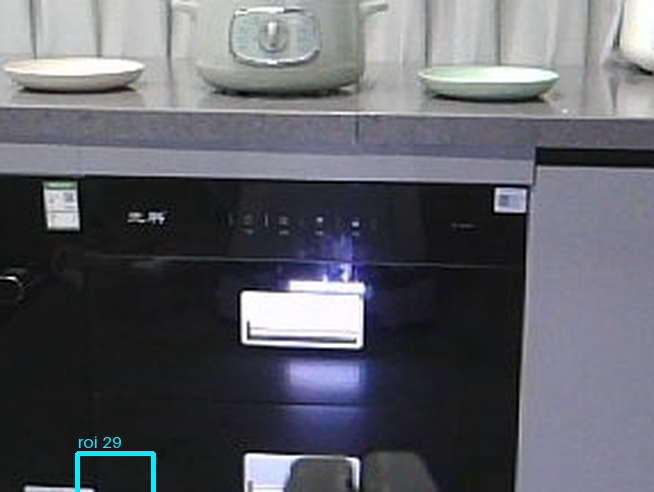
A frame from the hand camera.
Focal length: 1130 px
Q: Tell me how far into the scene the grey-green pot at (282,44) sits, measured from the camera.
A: 150 cm
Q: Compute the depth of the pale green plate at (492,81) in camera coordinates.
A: 150 cm
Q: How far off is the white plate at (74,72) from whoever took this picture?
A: 161 cm
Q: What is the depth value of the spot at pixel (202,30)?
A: 158 cm
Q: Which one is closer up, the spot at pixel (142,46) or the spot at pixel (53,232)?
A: The spot at pixel (53,232)
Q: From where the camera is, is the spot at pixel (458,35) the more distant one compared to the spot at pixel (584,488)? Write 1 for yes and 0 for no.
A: 1
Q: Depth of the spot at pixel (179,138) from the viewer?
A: 146 cm
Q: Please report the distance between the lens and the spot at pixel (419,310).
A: 149 cm
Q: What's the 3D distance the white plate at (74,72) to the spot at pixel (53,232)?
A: 25 cm
